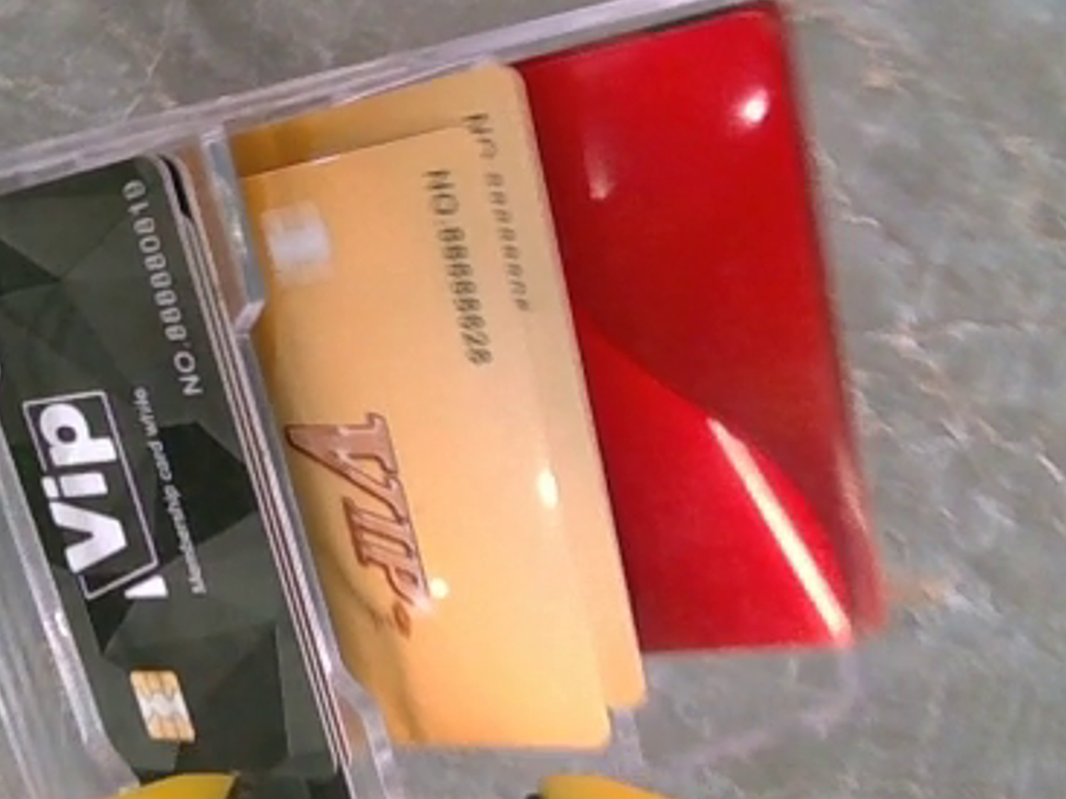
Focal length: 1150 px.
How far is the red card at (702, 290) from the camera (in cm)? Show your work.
Actual size ~ 8.4 cm
Edge pixels: (648, 33), (779, 647)
Size in pixels = sqrt((779 - 648)**2 + (647 - 33)**2) = 628 px
Distance = focal length * actual size / size in pixels = 1150 * 8.4 / 628 = 15.4 cm
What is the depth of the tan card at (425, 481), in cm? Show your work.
Actual size ~ 8.2 cm
Edge pixels: (344, 156), (491, 742)
Size in pixels = sqrt((491 - 344)**2 + (742 - 156)**2) = 604 px
Distance = focal length * actual size / size in pixels = 1150 * 8.2 / 604 = 15.6 cm
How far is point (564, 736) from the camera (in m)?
0.155
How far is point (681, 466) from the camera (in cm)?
15.3
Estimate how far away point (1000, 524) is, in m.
0.254
